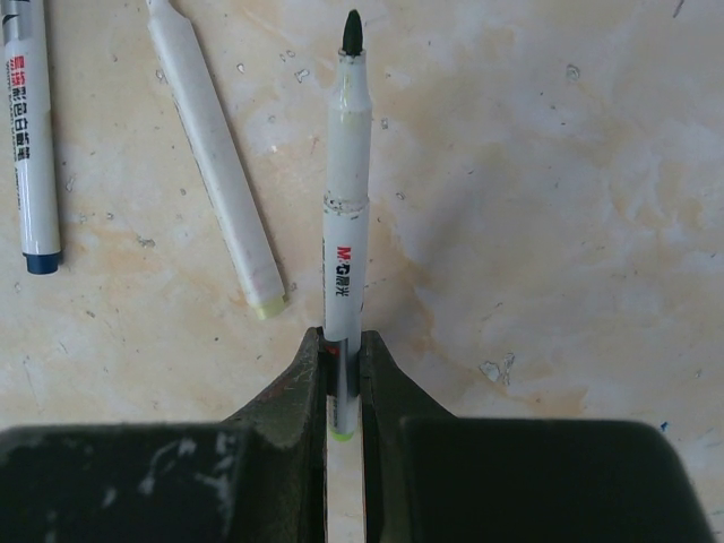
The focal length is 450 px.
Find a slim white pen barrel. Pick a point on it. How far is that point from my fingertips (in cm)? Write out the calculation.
Where the fingertips would meet: at (350, 335), depth ~ 14.9 cm
Slim white pen barrel: at (172, 31), depth ~ 12.5 cm
Forward = object depth - fingertip depth = 12.5 - 14.9 = -2.4 cm
Right of the fingertips ~ -5.0 cm
Down from the fingertips ~ -9.0 cm
Distance = sqrt(forward**2 + right**2 + down**2) = sqrt((-2.4)**2 + (-5.0)**2 + (-9.0)**2) = 10.6 cm
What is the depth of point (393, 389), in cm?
9.2
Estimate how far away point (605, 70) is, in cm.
12.4
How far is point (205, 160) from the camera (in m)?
0.131
